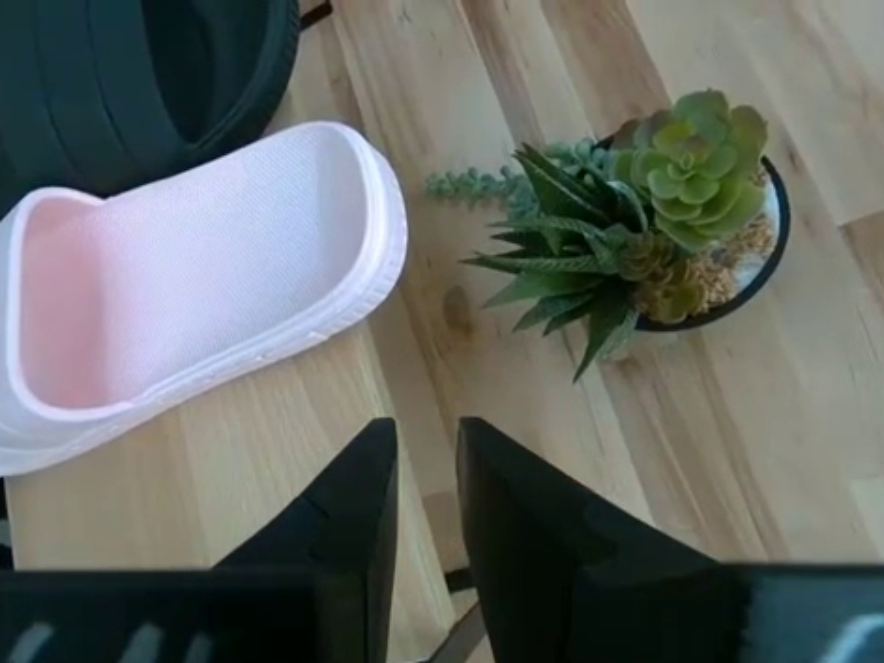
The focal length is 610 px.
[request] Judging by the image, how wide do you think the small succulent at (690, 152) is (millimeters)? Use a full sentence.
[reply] The real-world width of the small succulent at (690, 152) is close to 58 mm.
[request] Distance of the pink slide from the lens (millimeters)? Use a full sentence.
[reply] In camera coordinates, the pink slide has a depth of 248 mm.
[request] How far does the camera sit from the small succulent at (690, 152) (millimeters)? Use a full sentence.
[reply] The range from the camera to the small succulent at (690, 152) is 265 mm.
